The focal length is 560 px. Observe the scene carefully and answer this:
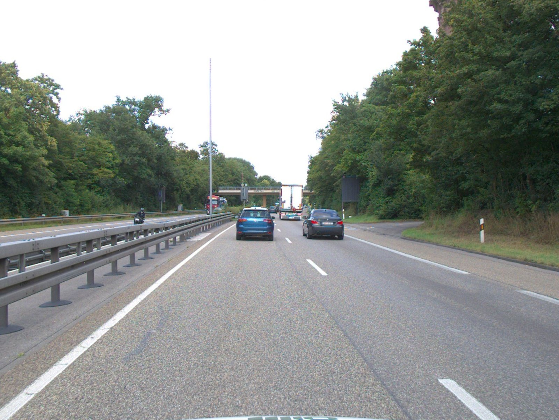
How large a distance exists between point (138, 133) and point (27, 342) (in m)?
75.5

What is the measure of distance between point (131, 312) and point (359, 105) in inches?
2524

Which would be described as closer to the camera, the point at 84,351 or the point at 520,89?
the point at 84,351

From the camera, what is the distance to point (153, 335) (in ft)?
22.0

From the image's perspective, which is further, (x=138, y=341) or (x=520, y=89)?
(x=520, y=89)

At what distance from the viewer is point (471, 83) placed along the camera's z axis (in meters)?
25.0

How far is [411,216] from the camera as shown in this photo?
5052 centimetres

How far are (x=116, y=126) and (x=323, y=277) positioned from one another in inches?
2747

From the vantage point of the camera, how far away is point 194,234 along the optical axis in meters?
29.6

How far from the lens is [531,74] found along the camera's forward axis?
73.2ft

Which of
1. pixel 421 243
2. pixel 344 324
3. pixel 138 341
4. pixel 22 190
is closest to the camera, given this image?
pixel 138 341

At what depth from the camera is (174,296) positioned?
31.3ft

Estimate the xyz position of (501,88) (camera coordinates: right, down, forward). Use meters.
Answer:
(8.48, -4.41, 21.75)

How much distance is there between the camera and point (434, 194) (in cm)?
3795

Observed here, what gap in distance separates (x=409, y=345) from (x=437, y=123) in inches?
929

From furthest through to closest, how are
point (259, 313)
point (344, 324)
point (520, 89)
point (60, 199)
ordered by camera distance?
point (60, 199) > point (520, 89) > point (259, 313) > point (344, 324)

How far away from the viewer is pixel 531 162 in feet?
82.3

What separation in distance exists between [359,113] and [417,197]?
74.6 ft

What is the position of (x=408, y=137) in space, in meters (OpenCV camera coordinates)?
(8.22, -4.40, 36.27)

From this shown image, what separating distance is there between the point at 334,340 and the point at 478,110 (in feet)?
73.5

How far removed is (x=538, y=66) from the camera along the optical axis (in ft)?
68.4

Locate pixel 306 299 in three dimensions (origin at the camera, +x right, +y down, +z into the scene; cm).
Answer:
(46, 144, 962)

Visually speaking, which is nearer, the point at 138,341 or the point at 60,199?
the point at 138,341
